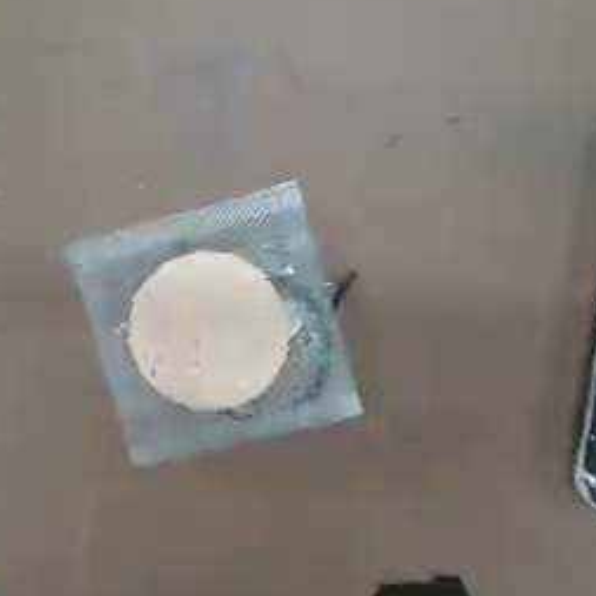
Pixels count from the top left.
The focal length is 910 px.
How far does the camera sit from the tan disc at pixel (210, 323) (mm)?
about 468 mm
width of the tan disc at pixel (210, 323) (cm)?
about 8.2 cm
